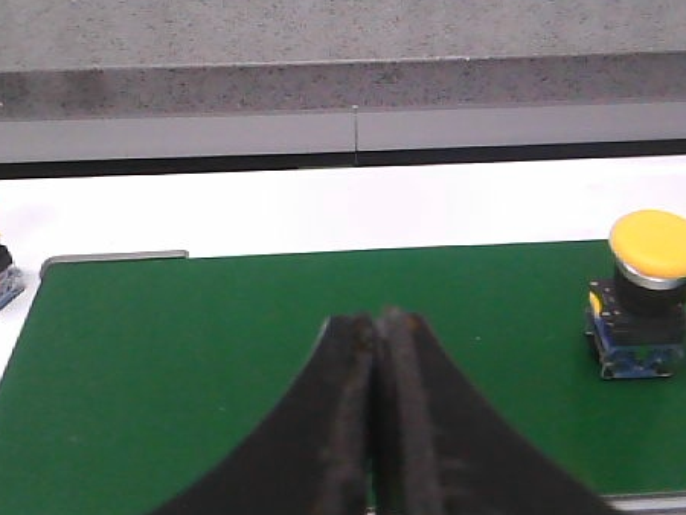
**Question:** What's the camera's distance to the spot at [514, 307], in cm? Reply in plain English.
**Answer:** Somewhere near 38.0 centimeters.

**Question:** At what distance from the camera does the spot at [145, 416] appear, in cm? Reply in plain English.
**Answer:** That's 34.4 centimeters.

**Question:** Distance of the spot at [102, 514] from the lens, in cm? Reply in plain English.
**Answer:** The depth is 31.1 centimeters.

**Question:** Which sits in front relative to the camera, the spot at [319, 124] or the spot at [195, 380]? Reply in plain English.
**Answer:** The spot at [195, 380], by the look of it.

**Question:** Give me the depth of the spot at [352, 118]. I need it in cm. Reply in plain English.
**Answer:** That's 55.9 centimeters.

